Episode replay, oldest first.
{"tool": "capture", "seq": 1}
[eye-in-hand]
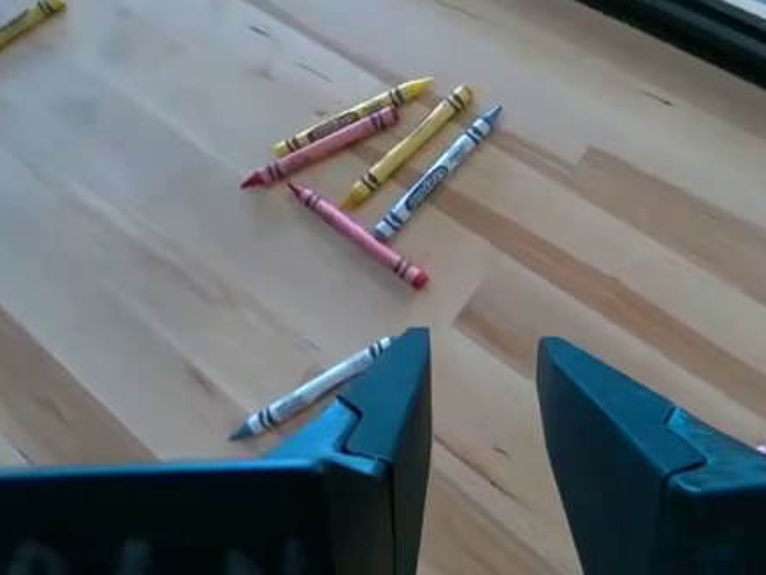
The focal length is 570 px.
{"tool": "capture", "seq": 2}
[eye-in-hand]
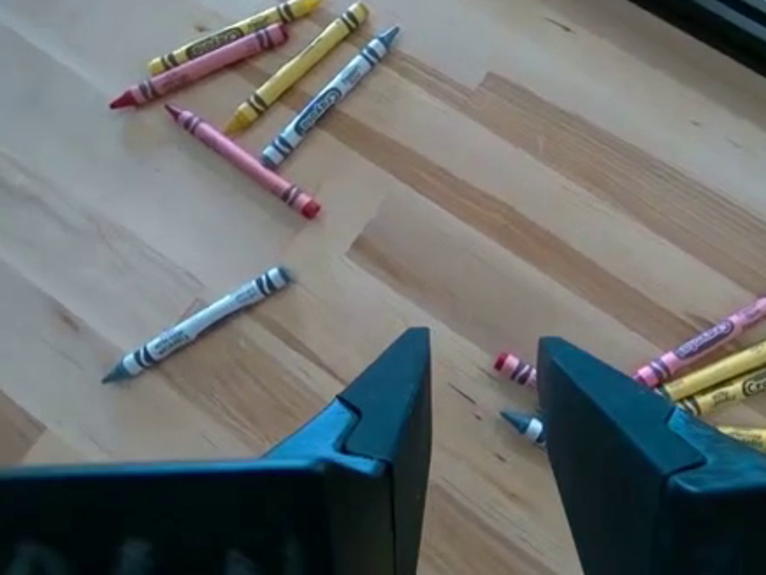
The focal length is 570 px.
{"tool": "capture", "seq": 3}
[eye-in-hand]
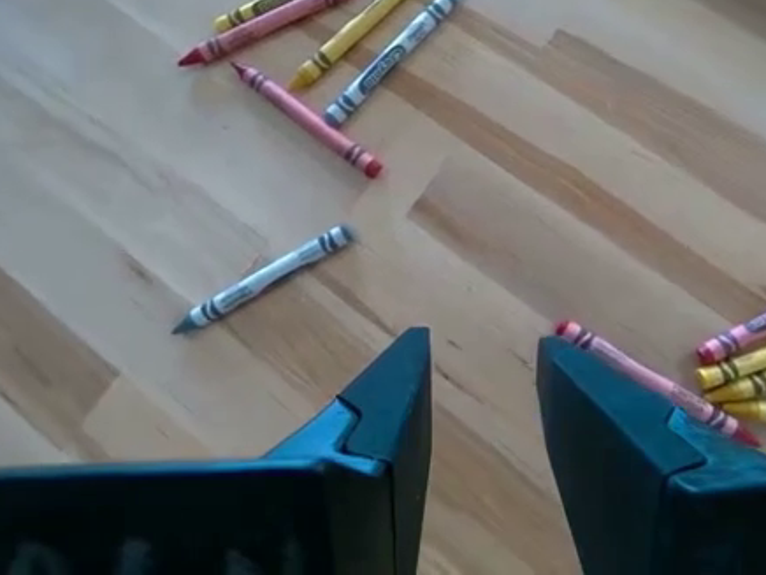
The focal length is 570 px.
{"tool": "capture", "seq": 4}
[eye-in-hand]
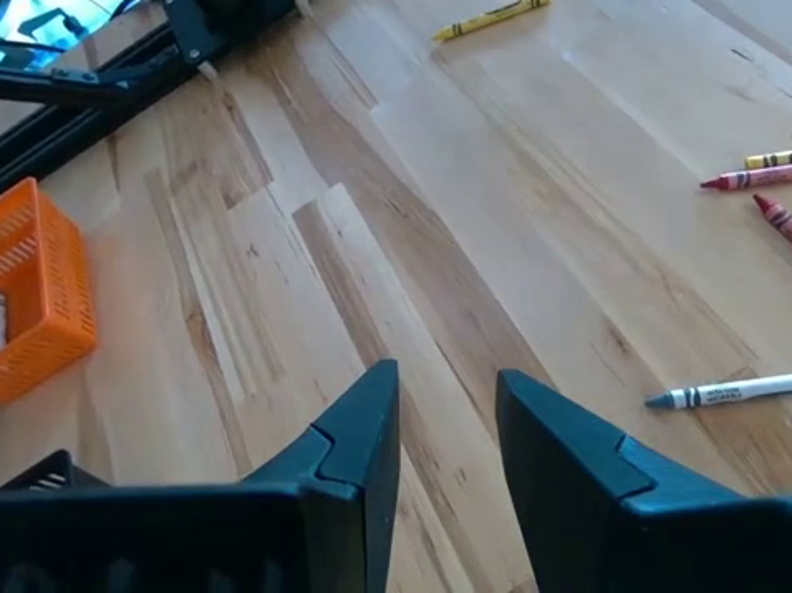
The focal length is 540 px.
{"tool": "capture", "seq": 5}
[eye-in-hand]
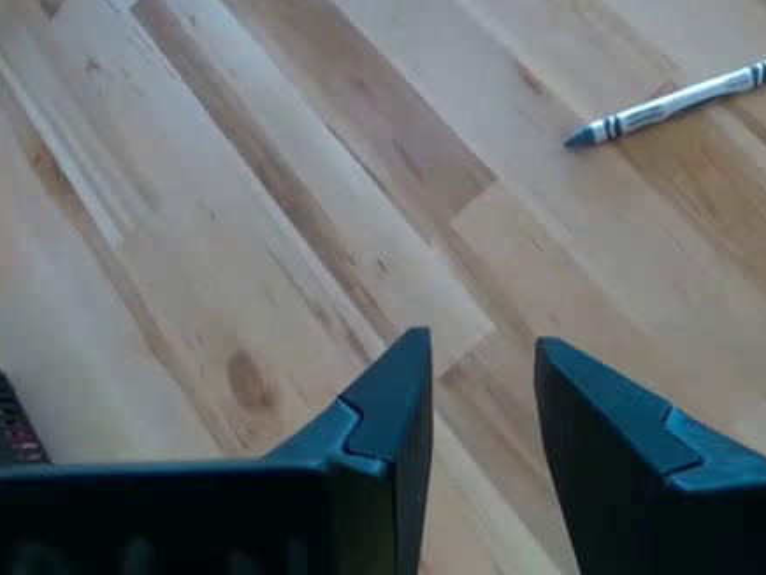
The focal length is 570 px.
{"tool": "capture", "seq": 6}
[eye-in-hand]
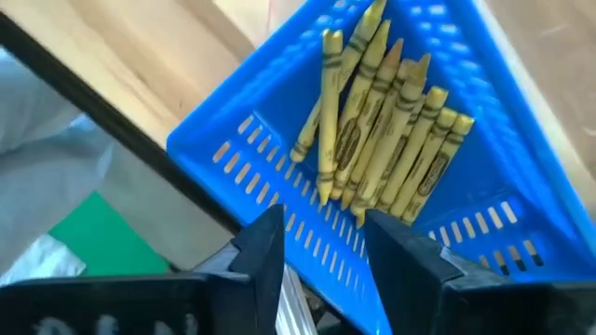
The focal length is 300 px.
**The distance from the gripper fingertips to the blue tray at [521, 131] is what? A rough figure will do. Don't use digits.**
three inches

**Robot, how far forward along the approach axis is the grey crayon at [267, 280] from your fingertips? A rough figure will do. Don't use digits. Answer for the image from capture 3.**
five inches

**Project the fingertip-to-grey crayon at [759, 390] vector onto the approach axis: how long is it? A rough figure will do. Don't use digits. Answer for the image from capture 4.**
five inches

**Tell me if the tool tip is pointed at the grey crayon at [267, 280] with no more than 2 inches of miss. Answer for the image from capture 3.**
no

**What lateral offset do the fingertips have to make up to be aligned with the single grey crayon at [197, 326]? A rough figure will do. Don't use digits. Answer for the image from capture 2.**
five inches to the left

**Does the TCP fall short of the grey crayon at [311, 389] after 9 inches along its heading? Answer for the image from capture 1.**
no

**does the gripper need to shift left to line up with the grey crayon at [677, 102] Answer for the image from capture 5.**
no

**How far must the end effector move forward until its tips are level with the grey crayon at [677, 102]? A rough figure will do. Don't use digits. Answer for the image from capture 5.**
six inches

